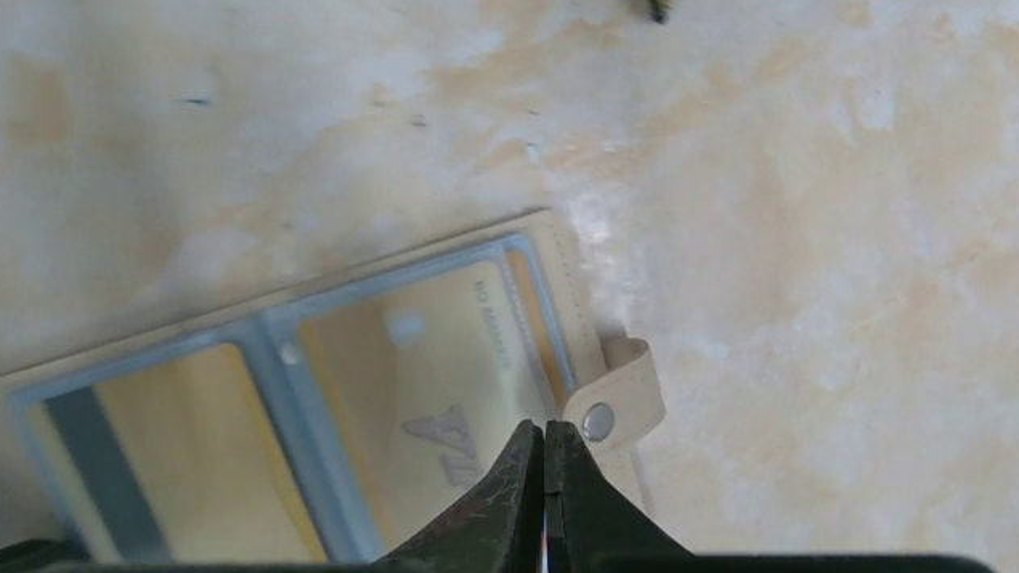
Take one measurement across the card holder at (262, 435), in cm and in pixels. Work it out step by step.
Physical size ≈ 17.0 cm
Edge pixels: (29, 527), (640, 341)
Size in the image = √((640 − 29)² + (527 − 341)²) = 639 px
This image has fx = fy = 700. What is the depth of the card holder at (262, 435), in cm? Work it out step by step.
Depth = focal length × physical size ÷ size in the image = 700 × 17.0 ÷ 639 = 18.6 cm
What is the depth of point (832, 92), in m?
0.20
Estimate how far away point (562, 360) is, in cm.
20.0
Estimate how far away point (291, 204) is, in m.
0.18
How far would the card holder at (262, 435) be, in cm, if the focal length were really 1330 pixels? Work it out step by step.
Depth = focal length × physical size ÷ size in the image = 1330 × 17.0 ÷ 639 = 35.4 cm
